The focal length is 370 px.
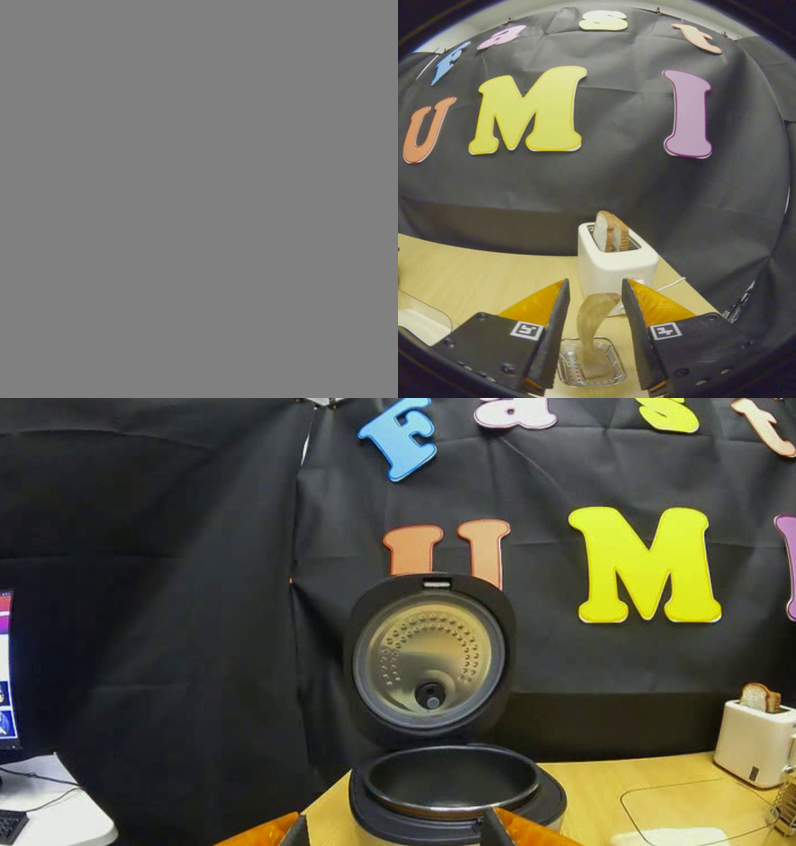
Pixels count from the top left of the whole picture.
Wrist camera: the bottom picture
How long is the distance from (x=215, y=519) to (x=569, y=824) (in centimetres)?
105.1

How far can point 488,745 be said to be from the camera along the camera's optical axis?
1.332 feet

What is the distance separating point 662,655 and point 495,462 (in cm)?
64.0

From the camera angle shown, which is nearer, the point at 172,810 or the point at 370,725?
the point at 370,725

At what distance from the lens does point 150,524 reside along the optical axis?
679 mm

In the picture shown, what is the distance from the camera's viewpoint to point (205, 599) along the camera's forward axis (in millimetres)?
784

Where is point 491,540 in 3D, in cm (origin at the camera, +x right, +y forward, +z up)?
(21.0, 79.3, 21.8)

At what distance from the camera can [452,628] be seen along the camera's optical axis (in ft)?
1.360

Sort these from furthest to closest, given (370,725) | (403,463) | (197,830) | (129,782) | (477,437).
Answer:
(403,463), (477,437), (197,830), (129,782), (370,725)

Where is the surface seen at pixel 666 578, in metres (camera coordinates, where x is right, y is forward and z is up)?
(0.538, 0.577, 0.124)

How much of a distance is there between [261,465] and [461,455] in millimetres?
574

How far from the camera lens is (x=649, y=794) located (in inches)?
16.89

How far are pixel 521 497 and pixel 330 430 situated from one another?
72.3 centimetres

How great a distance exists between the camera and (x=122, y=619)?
2.075 ft

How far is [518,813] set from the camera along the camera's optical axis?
0.790 feet

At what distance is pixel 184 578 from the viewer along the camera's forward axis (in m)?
0.752

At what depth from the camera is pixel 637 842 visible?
0.882 feet

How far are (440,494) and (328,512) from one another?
0.321 meters

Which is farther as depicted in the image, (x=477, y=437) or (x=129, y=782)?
(x=477, y=437)

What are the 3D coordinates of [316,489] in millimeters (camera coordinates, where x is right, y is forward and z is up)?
(-241, 1003, 461)

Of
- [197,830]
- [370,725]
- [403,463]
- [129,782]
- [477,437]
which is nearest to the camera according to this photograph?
[370,725]

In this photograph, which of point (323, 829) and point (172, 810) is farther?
point (172, 810)

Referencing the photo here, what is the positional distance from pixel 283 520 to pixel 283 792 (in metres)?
0.857
